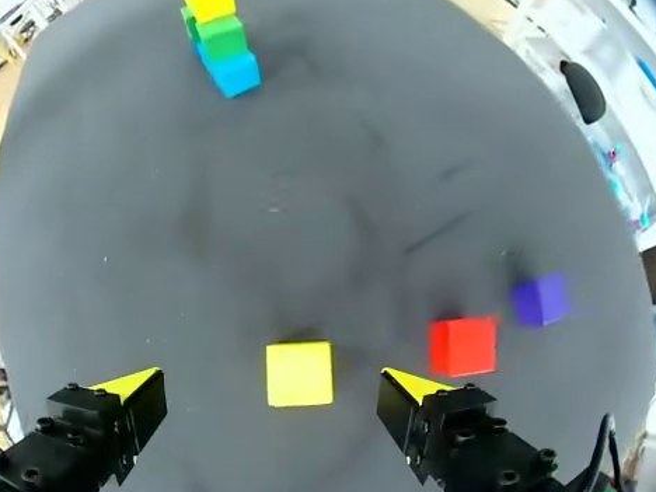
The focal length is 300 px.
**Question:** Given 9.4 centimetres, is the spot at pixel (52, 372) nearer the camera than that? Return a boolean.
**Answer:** False

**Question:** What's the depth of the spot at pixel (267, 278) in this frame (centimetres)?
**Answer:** Approx. 17.2 centimetres.

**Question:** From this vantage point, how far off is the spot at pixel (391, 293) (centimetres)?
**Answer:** Approx. 17.5 centimetres.

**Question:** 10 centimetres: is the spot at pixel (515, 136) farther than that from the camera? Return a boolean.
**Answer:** True

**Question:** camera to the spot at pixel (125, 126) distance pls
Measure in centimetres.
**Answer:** Approx. 20.0 centimetres.

